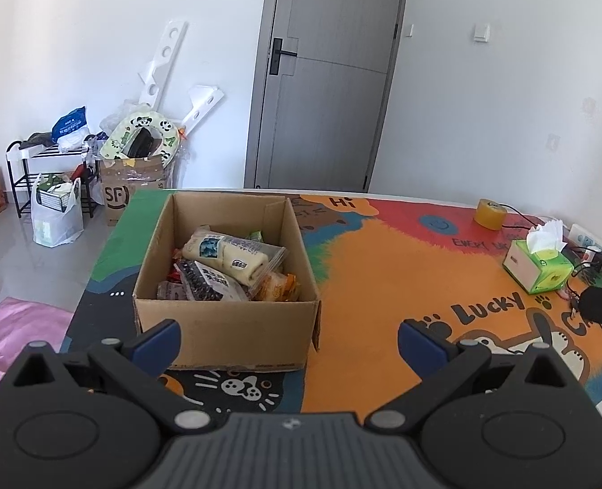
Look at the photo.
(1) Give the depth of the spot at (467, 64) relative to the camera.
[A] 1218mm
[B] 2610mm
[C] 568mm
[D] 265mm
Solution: A
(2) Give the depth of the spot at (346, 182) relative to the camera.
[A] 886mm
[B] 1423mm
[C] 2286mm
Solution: C
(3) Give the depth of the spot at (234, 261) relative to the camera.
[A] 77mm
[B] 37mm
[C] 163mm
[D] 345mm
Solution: D
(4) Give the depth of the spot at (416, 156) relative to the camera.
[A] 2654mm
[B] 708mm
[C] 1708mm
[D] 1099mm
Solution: C
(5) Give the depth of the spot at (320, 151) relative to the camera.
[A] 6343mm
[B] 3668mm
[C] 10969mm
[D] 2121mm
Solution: D
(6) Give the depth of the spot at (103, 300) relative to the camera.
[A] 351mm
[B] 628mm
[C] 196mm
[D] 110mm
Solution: A
